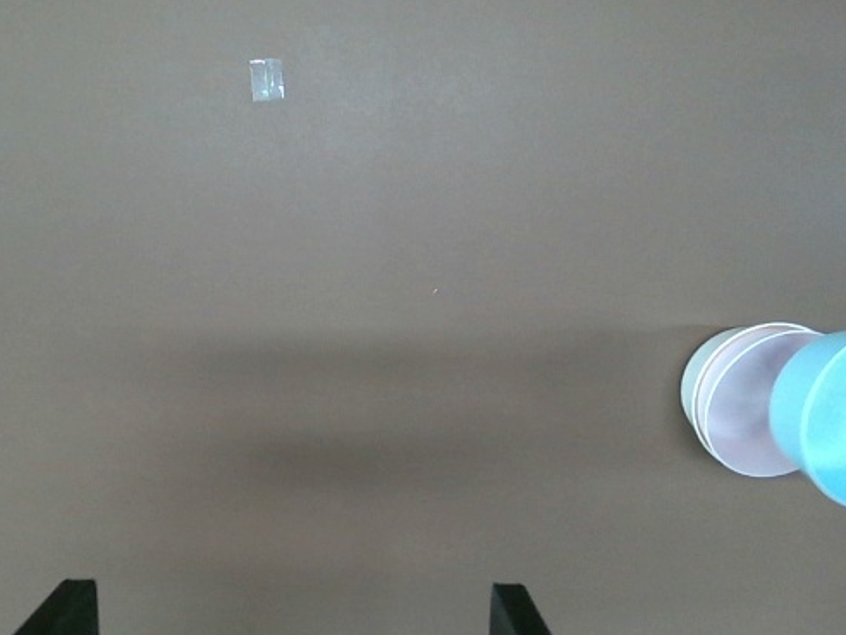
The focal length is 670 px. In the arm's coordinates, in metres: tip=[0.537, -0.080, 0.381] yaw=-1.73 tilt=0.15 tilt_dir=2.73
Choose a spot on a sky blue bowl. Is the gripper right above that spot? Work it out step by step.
Sky blue bowl: pixel (805, 422)
Spot straight below the gripper: (343, 310)
Offset right in the image ≈ 0.273 m
Offset up in the image ≈ -0.038 m
Image right, in the arm's axes = (cos(yaw), sin(yaw)) = (cos(-1.73), sin(-1.73)) = (-0.159, -0.987)
Image up, in the arm's axes = (-sin(yaw), cos(yaw)) = (0.987, -0.159)
Move = offset right × image right + offset up × image up = 0.273 × (-0.159, -0.987) + (-0.038) × (0.987, -0.159) = (-0.081, -0.263) m
Goal = tip + move = (0.537, -0.080) + (-0.081, -0.263) = (0.456, -0.343) m
Length of the move = √((-0.081)² + (-0.263)²) = 0.275 m
Lined up (within 0.02 m)? 0.275 ≥ 0.02, so no
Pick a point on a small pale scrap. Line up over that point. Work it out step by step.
Small pale scrap: pixel (267, 71)
Spot straight below the gripper: (343, 310)
Offset right in the image ≈ -0.055 m
Offset up in the image ≈ 0.187 m
Image right, in the arm's axes = (cos(yaw), sin(yaw)) = (cos(-1.73), sin(-1.73)) = (-0.159, -0.987)
Image up, in the arm's axes = (-sin(yaw), cos(yaw)) = (0.987, -0.159)
Move = offset right × image right + offset up × image up = -0.055 × (-0.159, -0.987) + 0.187 × (0.987, -0.159) = (0.193, 0.025) m
Goal = tip + move = (0.537, -0.080) + (0.193, 0.025) = (0.730, -0.055) m
Length of the move = √(0.193² + 0.025²) = 0.195 m
Lined up before the move (within 0.02 m)? 0.195 ≥ 0.02, so no
